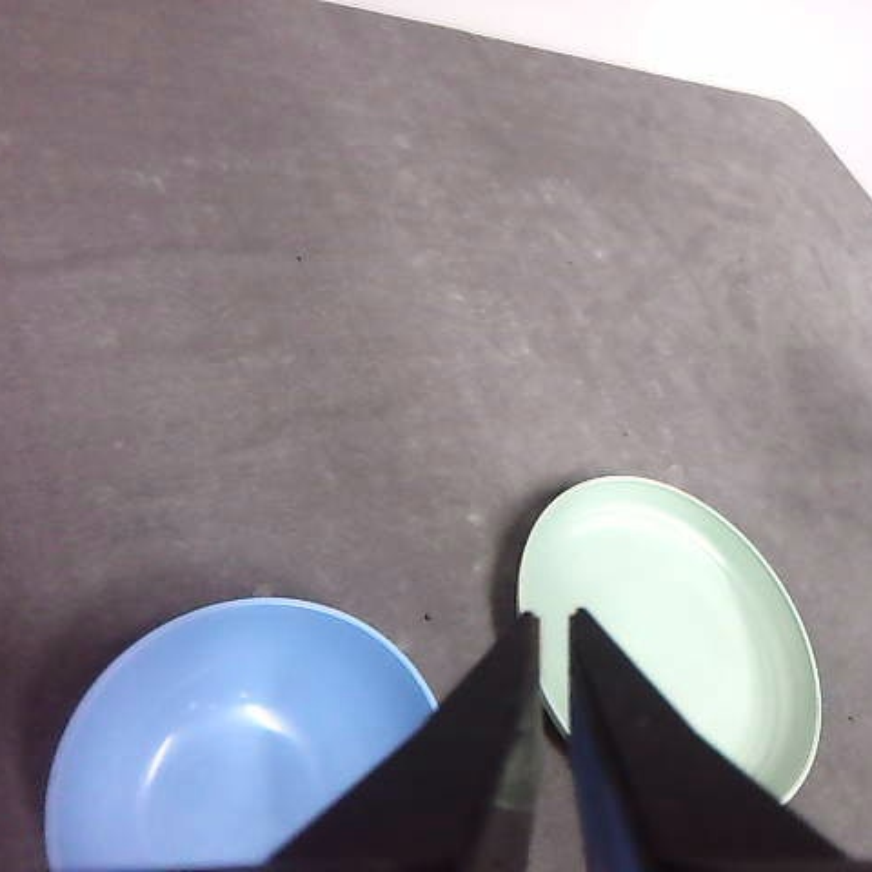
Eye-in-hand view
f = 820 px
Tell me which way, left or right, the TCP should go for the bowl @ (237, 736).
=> Left, I think.
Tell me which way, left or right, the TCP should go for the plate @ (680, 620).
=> Right, I think.
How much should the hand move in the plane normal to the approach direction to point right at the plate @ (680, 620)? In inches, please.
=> Move the gripper 2.8 inches right and 8.0 inches down.
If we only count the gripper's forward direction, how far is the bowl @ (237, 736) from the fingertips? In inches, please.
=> Around 6.6 inches forward.
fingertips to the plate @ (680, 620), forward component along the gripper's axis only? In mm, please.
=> Estimated 317 millimetres.
